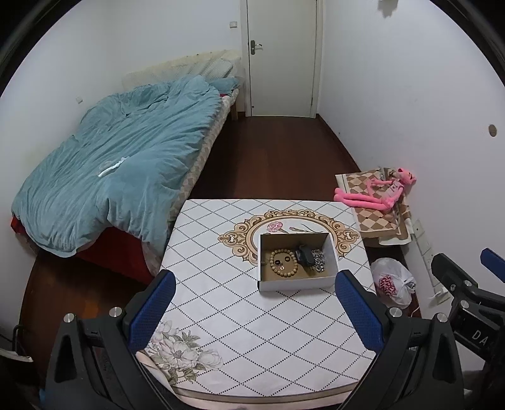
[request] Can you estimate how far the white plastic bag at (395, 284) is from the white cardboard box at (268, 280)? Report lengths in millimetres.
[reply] ~636 mm
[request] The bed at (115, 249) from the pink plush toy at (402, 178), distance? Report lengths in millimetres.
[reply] ~1317 mm
